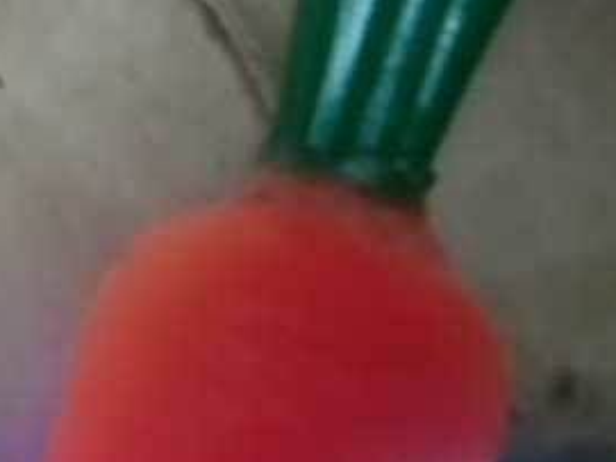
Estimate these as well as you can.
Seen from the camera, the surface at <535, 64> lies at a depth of 2.8 in.
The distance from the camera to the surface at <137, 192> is 2.4 in.
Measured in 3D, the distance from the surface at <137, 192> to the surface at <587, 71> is 1.7 in.
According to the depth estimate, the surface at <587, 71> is 2.9 in from the camera.
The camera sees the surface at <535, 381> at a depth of 2.9 in.
